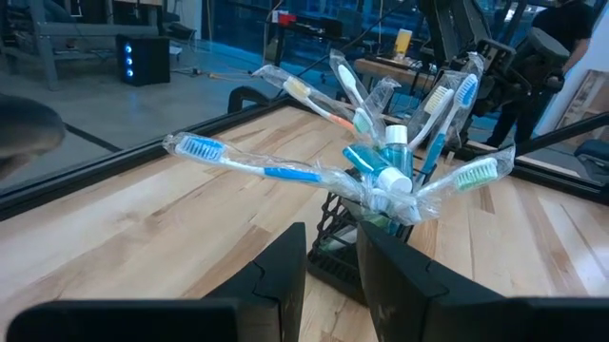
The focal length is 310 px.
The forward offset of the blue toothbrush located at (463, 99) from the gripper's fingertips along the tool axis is 0.223 m.
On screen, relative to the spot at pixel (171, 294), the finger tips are higher.
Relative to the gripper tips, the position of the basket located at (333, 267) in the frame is lower.
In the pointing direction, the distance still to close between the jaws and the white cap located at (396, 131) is 0.219 m.
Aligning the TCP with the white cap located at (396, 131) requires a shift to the right.
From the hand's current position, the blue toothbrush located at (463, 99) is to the right.
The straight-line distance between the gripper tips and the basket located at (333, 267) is 0.204 m.
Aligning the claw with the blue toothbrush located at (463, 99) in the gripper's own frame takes 0.149 m right and 0.021 m up.
